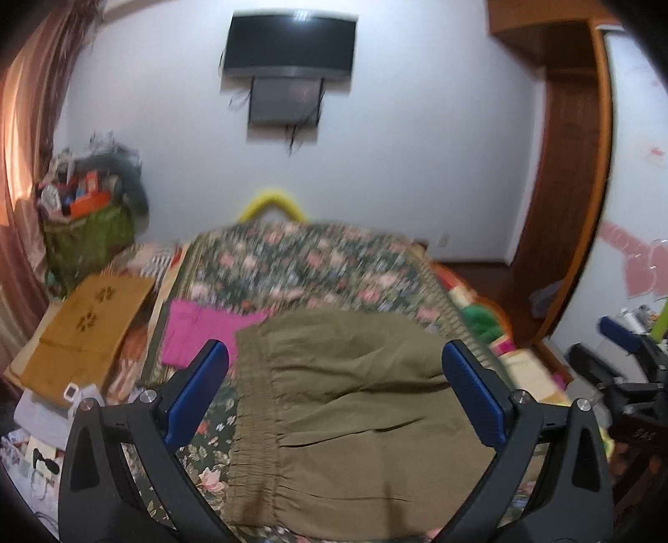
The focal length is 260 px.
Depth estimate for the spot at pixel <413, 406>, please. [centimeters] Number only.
32

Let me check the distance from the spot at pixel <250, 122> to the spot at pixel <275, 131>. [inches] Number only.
6

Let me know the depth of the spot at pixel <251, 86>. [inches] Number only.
43

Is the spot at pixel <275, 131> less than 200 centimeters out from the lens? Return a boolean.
true

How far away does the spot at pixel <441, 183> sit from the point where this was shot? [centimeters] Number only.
165

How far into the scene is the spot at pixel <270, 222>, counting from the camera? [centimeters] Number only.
87

